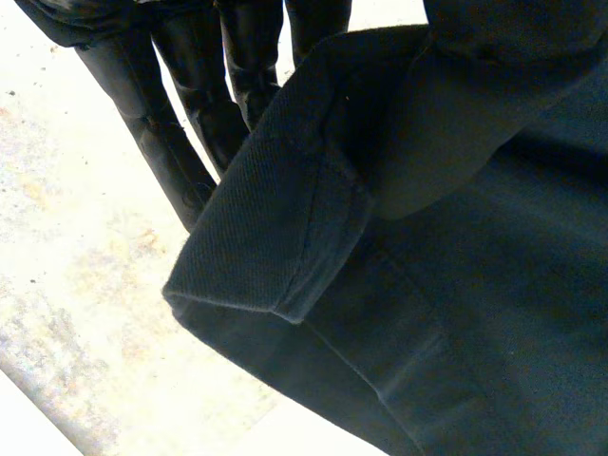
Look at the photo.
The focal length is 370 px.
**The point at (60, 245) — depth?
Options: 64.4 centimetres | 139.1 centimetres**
64.4 centimetres

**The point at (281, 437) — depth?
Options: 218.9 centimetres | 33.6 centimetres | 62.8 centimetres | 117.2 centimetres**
62.8 centimetres

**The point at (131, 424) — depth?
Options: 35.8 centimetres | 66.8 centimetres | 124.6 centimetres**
66.8 centimetres

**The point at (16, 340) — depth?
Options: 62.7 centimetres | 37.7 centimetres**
62.7 centimetres

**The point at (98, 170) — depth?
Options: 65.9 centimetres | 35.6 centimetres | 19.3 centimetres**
65.9 centimetres

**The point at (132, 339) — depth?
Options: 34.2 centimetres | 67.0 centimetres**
67.0 centimetres

